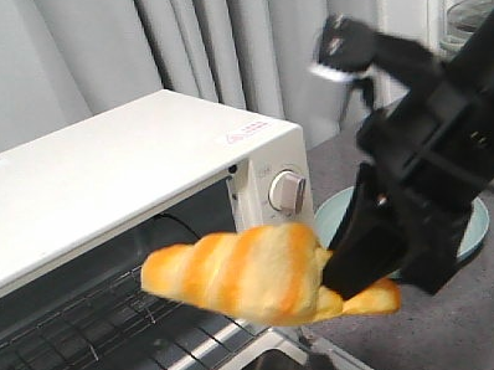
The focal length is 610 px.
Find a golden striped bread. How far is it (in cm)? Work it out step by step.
Pixel: (256, 275)
Edges: (270, 226), (270, 324)
Size in the image = 324 - 226 = 98 px
Real size ≈ 5.5 cm
Distance from the camera = focal length × real size / size in the image = 610 × 5.5 / 98 = 34.2 cm
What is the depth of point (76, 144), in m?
0.525
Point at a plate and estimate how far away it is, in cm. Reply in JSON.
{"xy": [330, 212], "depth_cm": 73.7}
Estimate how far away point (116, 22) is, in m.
0.679
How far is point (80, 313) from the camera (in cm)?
60.1
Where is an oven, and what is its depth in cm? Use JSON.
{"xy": [35, 256], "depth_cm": 38.0}
